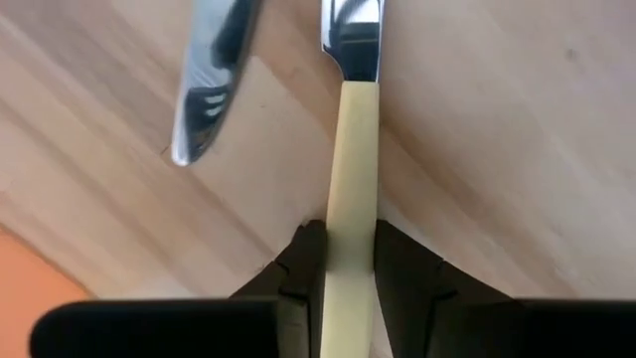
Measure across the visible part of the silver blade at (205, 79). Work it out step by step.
Actual size ≈ 1.5 cm
Endpoints: (182, 76), (235, 85)
Apparent size = √((235 - 182)² + (85 - 76)²) = 54 px
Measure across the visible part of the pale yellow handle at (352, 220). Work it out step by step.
Actual size ≈ 1.4 cm
Endpoints: (327, 219), (375, 221)
Apparent size = √((375 - 327)² + (221 - 219)²) = 48 px
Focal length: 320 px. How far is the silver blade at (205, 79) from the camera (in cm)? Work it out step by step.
Depth = focal length × actual size / apparent size = 320 × 1.5 / 54 = 8.9 cm
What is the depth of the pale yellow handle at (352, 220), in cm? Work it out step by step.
Depth = focal length × actual size / apparent size = 320 × 1.4 / 48 = 9.3 cm
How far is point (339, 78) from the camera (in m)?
0.091
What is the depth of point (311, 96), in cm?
9.4
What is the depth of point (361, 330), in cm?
9.4
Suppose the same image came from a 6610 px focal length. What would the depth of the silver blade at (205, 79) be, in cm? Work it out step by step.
Depth = focal length × actual size / apparent size = 6610 × 1.5 / 54 = 183.6 cm
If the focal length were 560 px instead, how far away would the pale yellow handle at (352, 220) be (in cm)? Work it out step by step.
Depth = focal length × actual size / apparent size = 560 × 1.4 / 48 = 16.3 cm
